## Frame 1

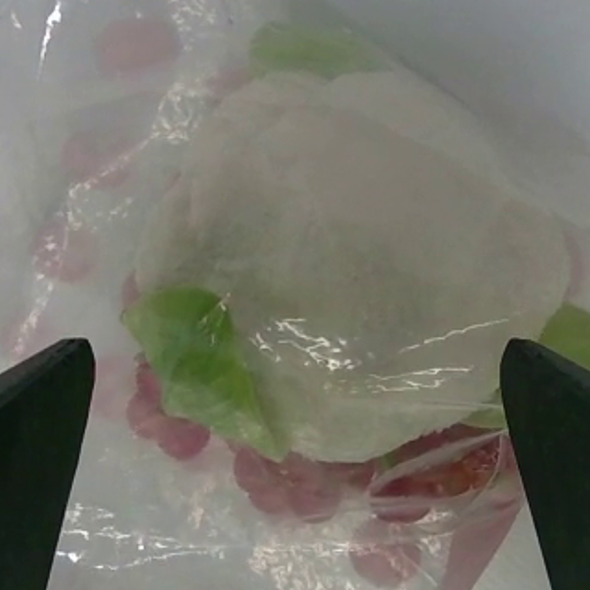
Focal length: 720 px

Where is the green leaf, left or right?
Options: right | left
left
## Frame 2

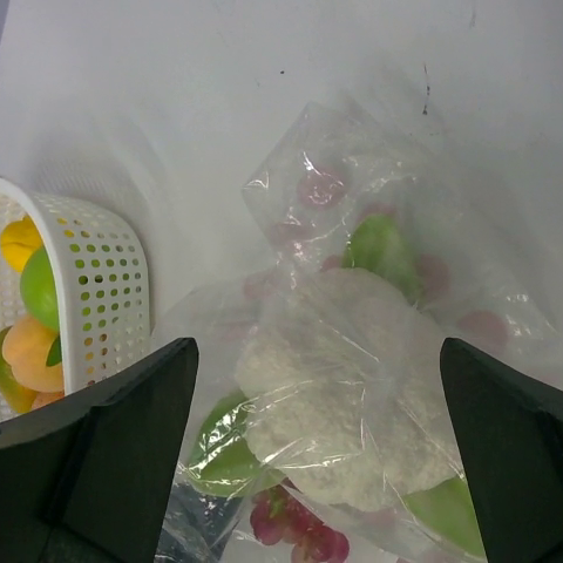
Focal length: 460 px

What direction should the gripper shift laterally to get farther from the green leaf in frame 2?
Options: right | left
left
